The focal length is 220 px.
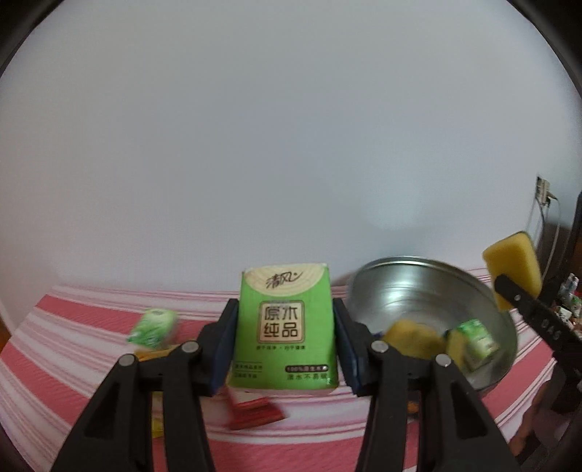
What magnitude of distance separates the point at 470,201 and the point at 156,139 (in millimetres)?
616

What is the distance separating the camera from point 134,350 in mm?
222

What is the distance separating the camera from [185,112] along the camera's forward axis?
25.9cm

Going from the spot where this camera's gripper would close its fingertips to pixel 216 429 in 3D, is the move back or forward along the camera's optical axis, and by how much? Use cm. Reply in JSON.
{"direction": "forward", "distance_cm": 2.9}

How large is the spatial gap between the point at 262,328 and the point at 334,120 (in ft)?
1.000

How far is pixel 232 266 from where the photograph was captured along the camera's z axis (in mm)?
375

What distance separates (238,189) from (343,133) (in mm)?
181

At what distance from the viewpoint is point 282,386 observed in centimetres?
7.8

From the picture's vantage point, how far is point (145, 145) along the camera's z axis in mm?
272

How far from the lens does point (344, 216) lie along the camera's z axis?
35.2 centimetres

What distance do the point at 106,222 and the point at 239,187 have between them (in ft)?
0.891

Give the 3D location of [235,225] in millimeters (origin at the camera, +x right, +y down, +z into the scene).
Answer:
(-81, -36, 344)

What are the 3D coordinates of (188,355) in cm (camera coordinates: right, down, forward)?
(-3.6, 3.9, 6.9)

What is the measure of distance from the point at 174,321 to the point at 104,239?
9.45 inches

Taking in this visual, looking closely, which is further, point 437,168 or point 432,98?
point 437,168

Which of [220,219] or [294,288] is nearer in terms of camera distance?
[294,288]

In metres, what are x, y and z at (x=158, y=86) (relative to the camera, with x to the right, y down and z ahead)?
(-0.197, -0.250, 0.231)

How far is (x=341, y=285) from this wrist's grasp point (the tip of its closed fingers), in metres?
0.300

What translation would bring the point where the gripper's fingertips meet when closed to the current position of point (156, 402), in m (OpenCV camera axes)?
(-0.117, 0.105, 0.009)

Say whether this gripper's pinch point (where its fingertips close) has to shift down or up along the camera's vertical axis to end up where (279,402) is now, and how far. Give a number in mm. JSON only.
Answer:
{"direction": "down", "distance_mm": 132}

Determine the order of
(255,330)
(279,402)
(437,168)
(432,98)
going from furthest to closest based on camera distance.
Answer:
(437,168) > (432,98) > (279,402) > (255,330)

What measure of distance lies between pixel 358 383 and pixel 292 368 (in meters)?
0.029

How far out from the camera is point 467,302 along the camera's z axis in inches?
11.00

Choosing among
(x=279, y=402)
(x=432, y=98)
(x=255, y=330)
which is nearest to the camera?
(x=255, y=330)

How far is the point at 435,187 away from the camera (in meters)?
0.340

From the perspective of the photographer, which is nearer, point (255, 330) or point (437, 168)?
point (255, 330)

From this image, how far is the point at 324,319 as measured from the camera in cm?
9.3
